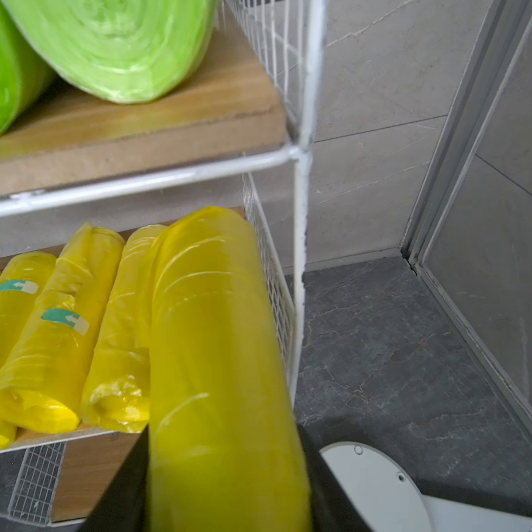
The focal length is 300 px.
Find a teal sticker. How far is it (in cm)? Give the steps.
Location: (63, 316)
Endpoints: (46, 311), (88, 327)
Size in the image = sqrt((88 - 46)**2 + (327 - 311)**2) = 45 px
Physical size ~ 2.8 cm
Distance = focal length * physical size / size in the image = 300 * 2.8 / 45 = 18.7 cm
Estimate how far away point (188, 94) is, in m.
0.079
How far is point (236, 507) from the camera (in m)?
0.063
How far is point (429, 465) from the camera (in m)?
0.356
